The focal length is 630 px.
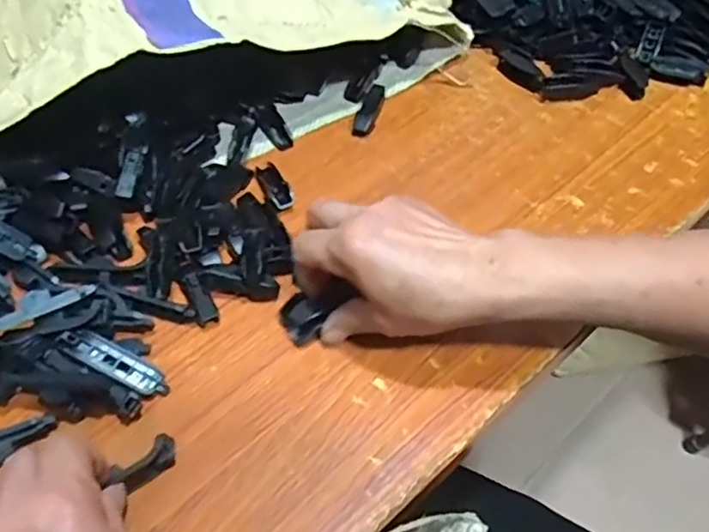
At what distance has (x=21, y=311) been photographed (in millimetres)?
404

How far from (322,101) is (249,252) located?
0.619 feet

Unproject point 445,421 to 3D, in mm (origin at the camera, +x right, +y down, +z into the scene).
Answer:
(56, 95, 387)

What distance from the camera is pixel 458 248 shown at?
0.351 meters

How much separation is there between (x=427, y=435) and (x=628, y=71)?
1.211 ft

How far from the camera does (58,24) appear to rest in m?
0.425

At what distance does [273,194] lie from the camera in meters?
0.489

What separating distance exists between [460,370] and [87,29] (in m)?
0.326

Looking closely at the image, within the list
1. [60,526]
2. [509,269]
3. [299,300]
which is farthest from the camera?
[299,300]

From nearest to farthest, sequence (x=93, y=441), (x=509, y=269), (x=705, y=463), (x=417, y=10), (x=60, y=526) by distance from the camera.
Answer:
(x=60, y=526) < (x=509, y=269) < (x=93, y=441) < (x=417, y=10) < (x=705, y=463)

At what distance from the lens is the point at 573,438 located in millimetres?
1012

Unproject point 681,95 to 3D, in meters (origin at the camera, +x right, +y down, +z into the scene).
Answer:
(0.281, -0.146, 0.545)

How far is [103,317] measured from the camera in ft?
1.335

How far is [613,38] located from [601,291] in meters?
0.337

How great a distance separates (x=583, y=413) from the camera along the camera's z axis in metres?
1.008

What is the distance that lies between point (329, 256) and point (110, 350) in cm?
15.7

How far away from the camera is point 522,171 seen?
50.6cm

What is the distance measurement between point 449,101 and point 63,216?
32.6cm

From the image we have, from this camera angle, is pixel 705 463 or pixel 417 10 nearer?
pixel 417 10

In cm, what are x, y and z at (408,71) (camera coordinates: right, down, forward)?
(4.9, -17.8, 58.1)

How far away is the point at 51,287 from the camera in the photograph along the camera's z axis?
438 mm

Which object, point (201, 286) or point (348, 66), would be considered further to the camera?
point (348, 66)

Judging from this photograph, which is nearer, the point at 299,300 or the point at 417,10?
the point at 299,300
